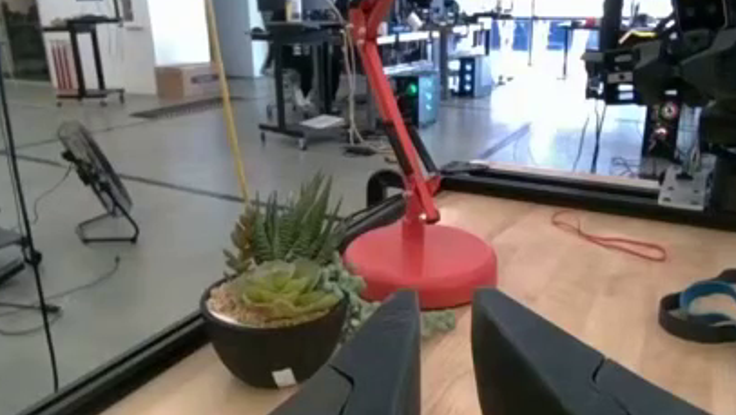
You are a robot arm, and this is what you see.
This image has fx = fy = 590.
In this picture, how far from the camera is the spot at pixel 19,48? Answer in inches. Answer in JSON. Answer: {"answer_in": 205.1}
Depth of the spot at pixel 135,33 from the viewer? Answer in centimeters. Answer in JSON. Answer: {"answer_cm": 503.0}
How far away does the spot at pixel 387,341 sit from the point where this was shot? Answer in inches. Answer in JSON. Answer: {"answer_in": 3.2}
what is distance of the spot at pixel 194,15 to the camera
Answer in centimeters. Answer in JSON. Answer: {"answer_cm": 524.5}
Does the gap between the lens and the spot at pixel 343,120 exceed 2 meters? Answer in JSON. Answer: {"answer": true}
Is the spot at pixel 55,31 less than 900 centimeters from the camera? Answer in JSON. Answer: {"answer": true}
